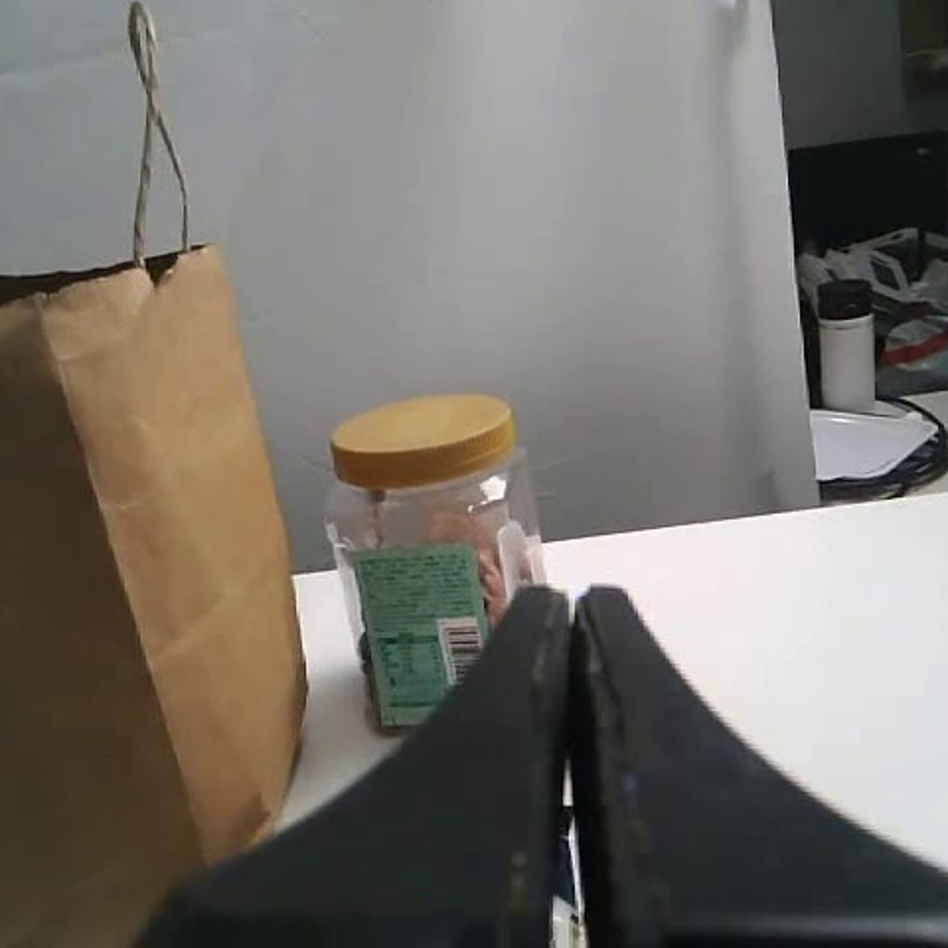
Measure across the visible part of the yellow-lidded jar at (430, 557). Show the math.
Physical span ≈ 10.5 cm
Endpoints: (342, 578), (540, 533)
Span in the image = √((540 − 342)² + (578 − 533)²) = 203 px
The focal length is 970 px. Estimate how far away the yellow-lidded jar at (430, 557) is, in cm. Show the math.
Distance from the camera = focal length × physical span / span in the image = 970 × 10.5 / 203 = 50.2 cm
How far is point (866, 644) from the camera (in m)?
0.534
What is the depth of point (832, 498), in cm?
106.6
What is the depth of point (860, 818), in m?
0.413
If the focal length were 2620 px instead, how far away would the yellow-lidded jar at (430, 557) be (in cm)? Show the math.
Distance from the camera = focal length × physical span / span in the image = 2620 × 10.5 / 203 = 135.5 cm
